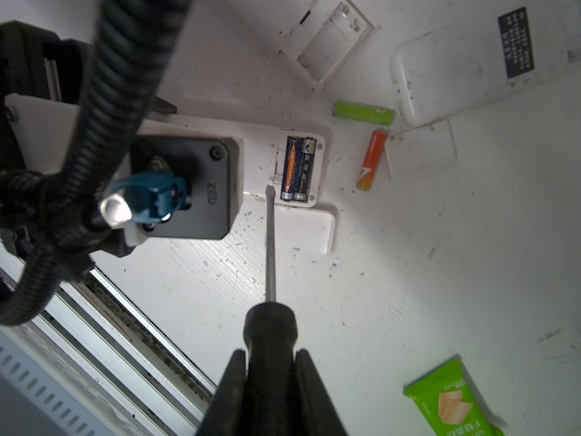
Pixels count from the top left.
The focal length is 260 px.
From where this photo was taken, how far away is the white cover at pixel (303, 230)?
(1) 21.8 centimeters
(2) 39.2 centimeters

1

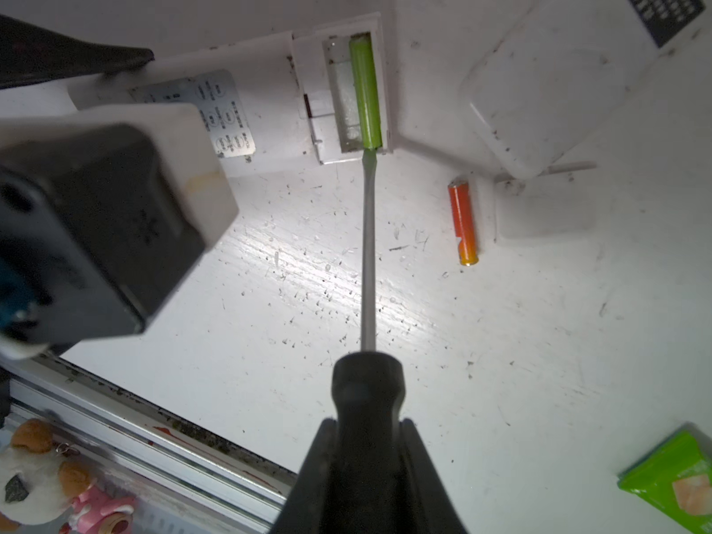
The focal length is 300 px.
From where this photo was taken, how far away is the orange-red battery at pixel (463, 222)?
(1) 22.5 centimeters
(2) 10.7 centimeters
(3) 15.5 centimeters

3

